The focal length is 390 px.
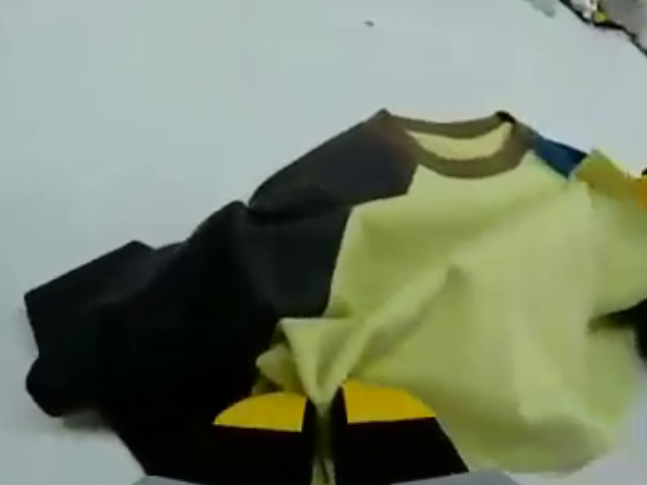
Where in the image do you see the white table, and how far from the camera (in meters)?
(83, 46), 0.248 meters

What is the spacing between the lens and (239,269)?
0.381ft

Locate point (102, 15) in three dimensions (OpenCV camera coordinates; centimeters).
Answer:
(-21.2, -21.3, 28.1)

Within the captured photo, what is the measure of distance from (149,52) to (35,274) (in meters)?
0.199

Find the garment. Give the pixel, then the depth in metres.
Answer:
(451,304), 0.128 metres

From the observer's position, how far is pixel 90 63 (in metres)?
0.237

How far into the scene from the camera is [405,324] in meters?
0.122

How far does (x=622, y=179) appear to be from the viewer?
8.03 inches

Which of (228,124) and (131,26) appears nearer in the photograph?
(228,124)

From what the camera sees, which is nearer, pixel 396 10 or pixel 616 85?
pixel 396 10

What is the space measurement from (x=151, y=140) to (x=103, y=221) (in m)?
0.062

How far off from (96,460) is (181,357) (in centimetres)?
6.9

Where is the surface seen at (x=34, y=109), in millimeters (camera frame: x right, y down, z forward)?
(-198, -87, 201)

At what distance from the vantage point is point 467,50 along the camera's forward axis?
1.262 ft

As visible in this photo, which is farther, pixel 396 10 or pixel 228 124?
pixel 396 10

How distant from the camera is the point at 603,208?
203 mm

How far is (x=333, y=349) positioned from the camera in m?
0.113

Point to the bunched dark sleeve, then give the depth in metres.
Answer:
(138,331), 0.104 metres

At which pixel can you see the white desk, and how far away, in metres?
(175, 46), 0.268 metres

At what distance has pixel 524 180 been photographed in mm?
241

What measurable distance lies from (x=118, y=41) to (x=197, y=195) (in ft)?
0.613
